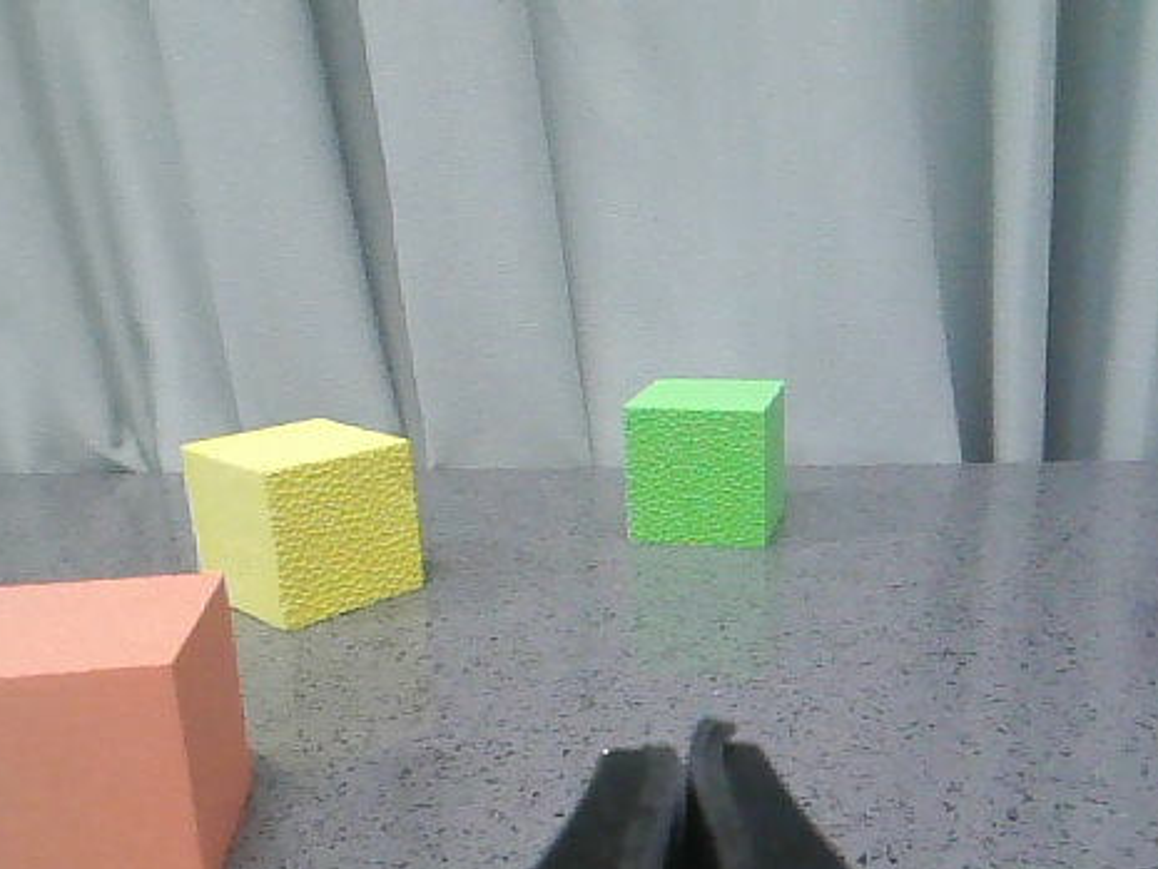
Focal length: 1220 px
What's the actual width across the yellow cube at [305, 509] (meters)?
Roughly 0.084 m.
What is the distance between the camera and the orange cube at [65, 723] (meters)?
Somewhere near 0.266 m.
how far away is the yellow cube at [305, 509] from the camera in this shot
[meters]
It's roughly 0.438 m from the lens.
